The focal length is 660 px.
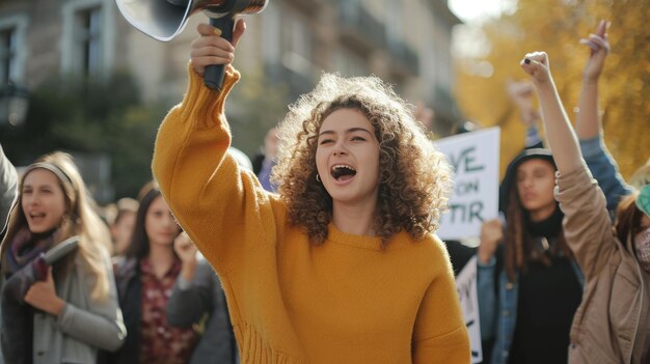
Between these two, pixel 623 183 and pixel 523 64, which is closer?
pixel 523 64

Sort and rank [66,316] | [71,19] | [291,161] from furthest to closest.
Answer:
[71,19], [66,316], [291,161]

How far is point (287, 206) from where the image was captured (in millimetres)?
2176

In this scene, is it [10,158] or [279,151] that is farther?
[10,158]

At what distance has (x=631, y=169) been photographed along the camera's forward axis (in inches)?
178

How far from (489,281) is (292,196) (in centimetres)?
167

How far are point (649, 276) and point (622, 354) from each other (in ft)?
1.07

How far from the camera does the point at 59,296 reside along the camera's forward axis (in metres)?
3.15

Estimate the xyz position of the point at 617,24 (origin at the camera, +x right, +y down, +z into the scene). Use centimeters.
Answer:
(172, -93, 391)

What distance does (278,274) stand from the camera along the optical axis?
201 cm

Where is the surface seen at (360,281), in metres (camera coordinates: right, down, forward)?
(0.11, 0.30, 2.01)

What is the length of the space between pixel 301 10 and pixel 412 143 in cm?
1534

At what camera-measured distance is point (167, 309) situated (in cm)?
331

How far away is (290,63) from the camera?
1585cm

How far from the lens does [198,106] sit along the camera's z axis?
173 centimetres

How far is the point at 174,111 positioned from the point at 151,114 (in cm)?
1120

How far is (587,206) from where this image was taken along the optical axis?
2645 mm

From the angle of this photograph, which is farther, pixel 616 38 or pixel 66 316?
pixel 616 38

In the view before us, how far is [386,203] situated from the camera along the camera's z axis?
223 cm

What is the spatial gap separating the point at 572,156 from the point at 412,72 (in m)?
21.5

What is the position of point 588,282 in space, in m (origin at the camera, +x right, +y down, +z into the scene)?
(1.10, 0.42, 2.78)

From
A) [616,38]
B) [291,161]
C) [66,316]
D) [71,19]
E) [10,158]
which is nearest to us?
[291,161]

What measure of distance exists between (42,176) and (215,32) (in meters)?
1.96
